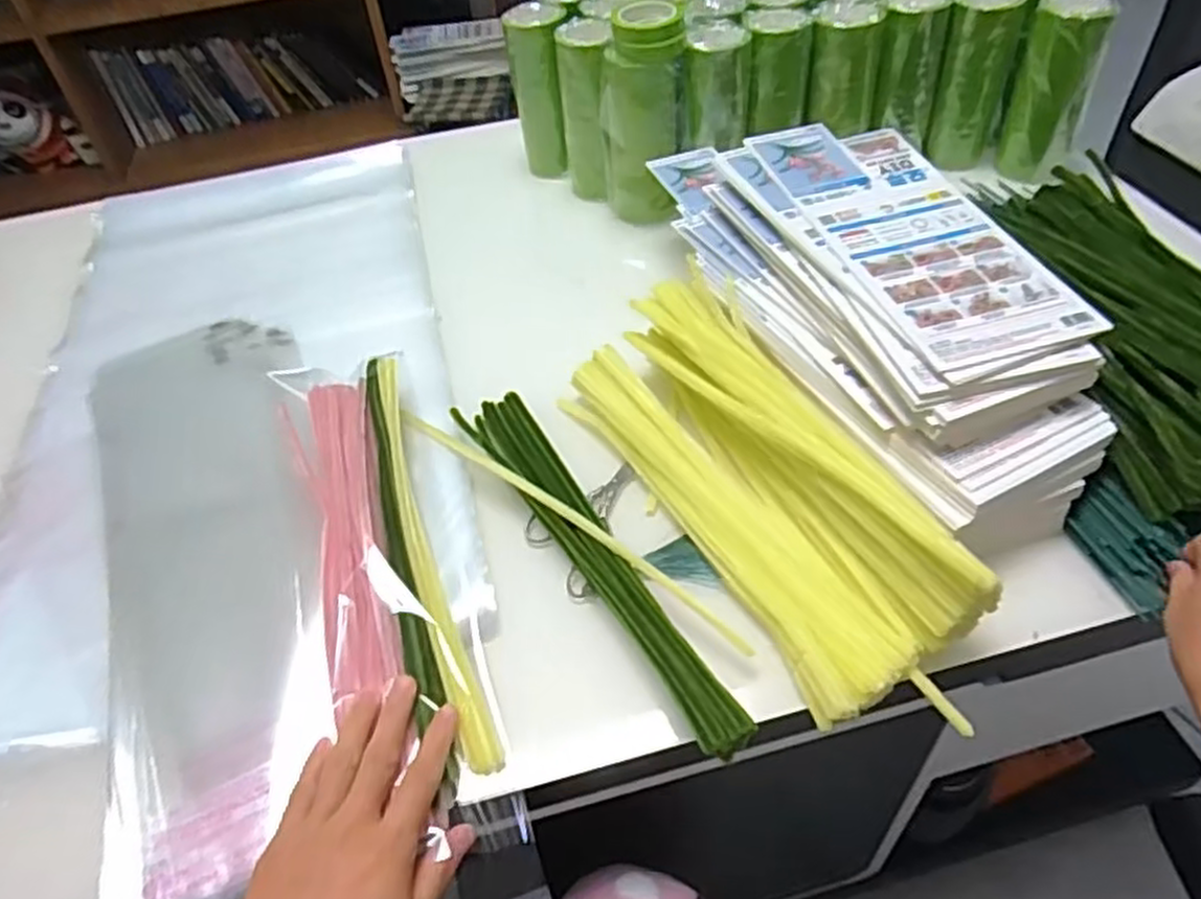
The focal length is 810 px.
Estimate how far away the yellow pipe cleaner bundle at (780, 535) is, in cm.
49.8
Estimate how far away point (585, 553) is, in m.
0.484
